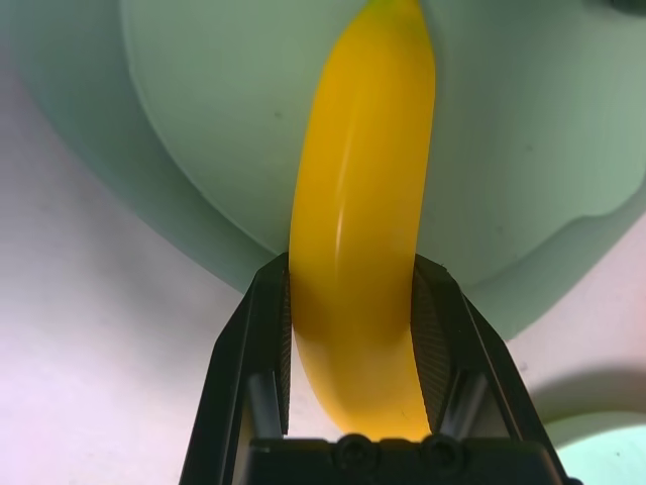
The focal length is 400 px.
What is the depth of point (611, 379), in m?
0.186
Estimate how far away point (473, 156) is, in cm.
14.1
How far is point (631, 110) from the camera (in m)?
0.143
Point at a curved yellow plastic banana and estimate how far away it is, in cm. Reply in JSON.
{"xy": [359, 187], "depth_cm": 10.5}
